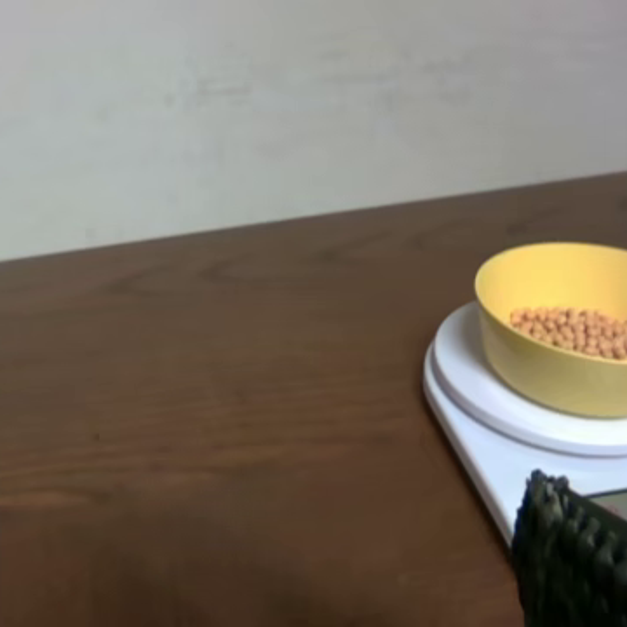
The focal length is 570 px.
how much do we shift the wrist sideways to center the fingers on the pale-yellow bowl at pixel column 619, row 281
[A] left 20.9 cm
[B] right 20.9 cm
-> [B]
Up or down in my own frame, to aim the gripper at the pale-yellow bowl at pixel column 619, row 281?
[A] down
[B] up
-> [A]
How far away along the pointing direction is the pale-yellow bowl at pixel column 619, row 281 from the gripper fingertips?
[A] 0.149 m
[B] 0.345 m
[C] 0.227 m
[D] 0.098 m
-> [C]
